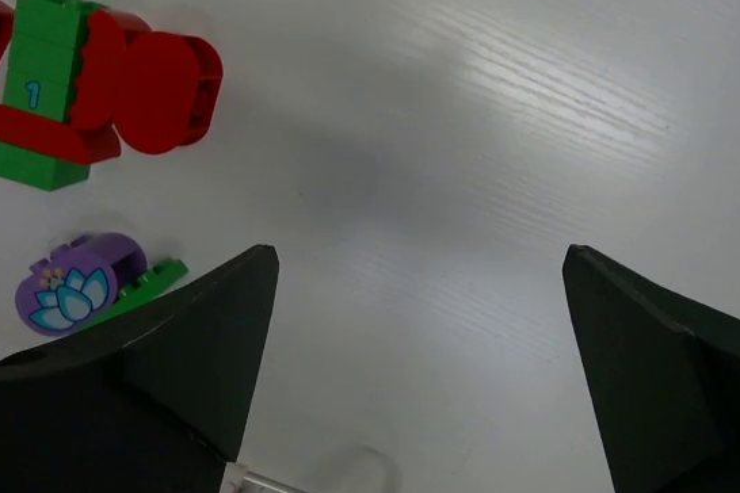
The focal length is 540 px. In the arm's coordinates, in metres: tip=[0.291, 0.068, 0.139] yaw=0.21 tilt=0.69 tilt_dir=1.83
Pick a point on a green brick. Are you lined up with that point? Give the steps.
Green brick: pixel (29, 92)
Spot straight below the gripper: (431, 171)
Gap right in the image: about -0.203 m
Gap up in the image: about 0.045 m
Image right, in the arm's axes = (cos(yaw), sin(yaw)) = (cos(0.21), sin(0.21)) = (0.978, 0.208)
Image up, in the arm's axes = (-sin(yaw), cos(yaw)) = (-0.208, 0.978)
Move = gap right * image right + gap up * image up = -0.203 * (0.978, 0.208) + 0.045 * (-0.208, 0.978) = (-0.208, 0.002) m
New position = tip + move = (0.291, 0.068) + (-0.208, 0.002) = (0.083, 0.070) m
Length of the move = sqrt((-0.208)^2 + 0.002^2) = 0.208 m
Lined up (within 0.02 m)? 0.208 >= 0.02, so no
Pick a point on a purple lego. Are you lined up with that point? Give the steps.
Purple lego: pixel (73, 285)
Spot straight below the gripper: (431, 171)
Gap right in the image: about -0.196 m
Gap up in the image: about -0.060 m
Image right, in the arm's axes = (cos(yaw), sin(yaw)) = (cos(0.21), sin(0.21)) = (0.978, 0.208)
Image up, in the arm's axes = (-sin(yaw), cos(yaw)) = (-0.208, 0.978)
Move = gap right * image right + gap up * image up = -0.196 * (0.978, 0.208) + (-0.060) * (-0.208, 0.978) = (-0.179, -0.099) m
New position = tip + move = (0.291, 0.068) + (-0.179, -0.099) = (0.112, -0.031) m
Length of the move = sqrt((-0.179)^2 + (-0.099)^2) = 0.205 m
Lined up (within 0.02 m)? 0.205 >= 0.02, so no
